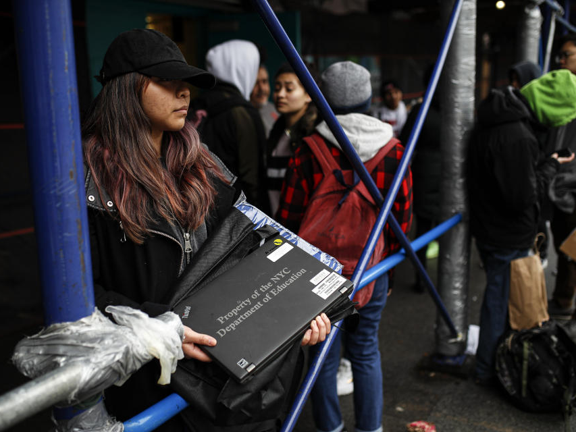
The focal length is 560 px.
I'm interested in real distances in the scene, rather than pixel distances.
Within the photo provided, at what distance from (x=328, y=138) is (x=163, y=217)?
105 cm

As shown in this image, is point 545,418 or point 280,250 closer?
point 280,250

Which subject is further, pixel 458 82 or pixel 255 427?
pixel 458 82

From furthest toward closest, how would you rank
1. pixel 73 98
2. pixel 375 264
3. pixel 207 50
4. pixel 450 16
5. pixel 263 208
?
1. pixel 207 50
2. pixel 263 208
3. pixel 450 16
4. pixel 375 264
5. pixel 73 98

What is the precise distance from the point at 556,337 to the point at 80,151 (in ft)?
8.95

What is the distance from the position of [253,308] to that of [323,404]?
4.15 ft

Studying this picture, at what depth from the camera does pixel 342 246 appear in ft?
7.41

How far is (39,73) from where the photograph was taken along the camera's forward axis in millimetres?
977

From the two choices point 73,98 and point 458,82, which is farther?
point 458,82

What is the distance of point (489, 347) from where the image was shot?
317 centimetres

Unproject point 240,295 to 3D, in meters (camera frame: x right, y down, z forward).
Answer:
(-0.13, 0.21, 1.46)

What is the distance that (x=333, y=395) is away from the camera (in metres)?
2.53

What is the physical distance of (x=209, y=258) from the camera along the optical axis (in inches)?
58.6

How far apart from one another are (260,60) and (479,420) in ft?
9.14

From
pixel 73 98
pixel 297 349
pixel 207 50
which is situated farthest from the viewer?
pixel 207 50

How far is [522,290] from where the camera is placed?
308 centimetres

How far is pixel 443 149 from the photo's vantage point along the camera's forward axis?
3240mm

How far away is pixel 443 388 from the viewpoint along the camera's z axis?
323 cm

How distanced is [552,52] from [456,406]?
30.9 ft

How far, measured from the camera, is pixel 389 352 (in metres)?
3.74

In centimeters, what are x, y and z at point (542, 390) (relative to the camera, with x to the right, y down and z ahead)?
(129, 88, 283)

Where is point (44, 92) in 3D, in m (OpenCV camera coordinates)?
(-0.43, -0.22, 0.98)

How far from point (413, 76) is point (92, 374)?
10366 mm
